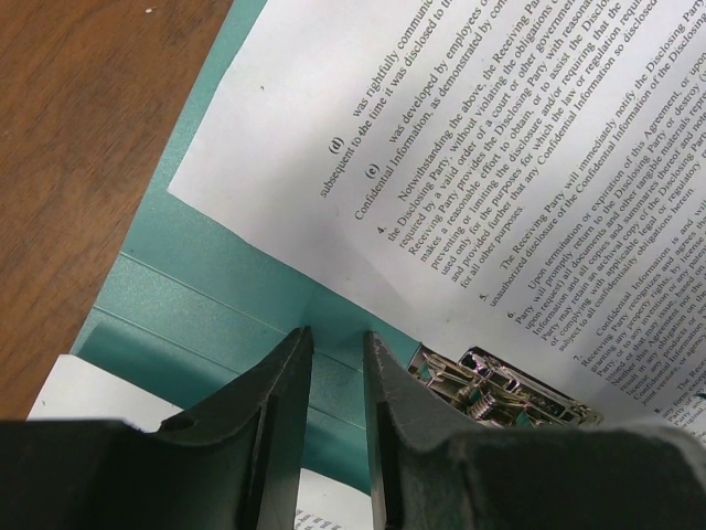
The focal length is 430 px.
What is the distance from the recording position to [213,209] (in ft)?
0.442

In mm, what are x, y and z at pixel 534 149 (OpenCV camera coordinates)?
(57, -39, 139)

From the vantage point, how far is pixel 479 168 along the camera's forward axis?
0.456 feet

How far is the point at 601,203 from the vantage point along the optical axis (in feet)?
0.481

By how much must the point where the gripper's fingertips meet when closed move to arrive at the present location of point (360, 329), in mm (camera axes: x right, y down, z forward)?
(8, -3, 4)

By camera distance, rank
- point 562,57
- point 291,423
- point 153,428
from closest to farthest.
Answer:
point 291,423 < point 562,57 < point 153,428

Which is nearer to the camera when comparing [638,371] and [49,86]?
[49,86]

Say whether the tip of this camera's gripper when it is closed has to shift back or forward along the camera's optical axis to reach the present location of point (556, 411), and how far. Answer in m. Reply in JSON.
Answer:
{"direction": "forward", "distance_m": 0.021}

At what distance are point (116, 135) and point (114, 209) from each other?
22mm

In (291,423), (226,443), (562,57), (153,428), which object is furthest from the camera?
(153,428)

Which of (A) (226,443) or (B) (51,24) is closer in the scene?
(A) (226,443)

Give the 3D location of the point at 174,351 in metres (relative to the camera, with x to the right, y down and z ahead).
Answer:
(-0.064, 0.029, 0.147)

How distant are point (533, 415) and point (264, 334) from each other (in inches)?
4.31

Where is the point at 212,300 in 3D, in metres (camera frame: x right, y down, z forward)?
(-0.049, 0.011, 0.143)

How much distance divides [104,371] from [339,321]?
0.083 m

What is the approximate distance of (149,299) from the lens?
0.463ft

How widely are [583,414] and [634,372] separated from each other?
0.086 ft

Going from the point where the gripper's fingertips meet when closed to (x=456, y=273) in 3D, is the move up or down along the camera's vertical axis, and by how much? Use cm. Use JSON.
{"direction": "up", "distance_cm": 2.3}

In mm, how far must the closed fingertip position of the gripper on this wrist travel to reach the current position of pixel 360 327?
10

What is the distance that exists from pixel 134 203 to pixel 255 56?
58mm

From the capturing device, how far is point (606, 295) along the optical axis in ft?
0.517

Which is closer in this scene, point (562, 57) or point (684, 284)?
point (562, 57)

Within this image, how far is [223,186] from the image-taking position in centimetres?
13.3

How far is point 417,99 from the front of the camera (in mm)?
131

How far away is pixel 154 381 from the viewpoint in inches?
5.89

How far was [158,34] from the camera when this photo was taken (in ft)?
0.392

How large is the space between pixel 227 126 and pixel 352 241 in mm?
52
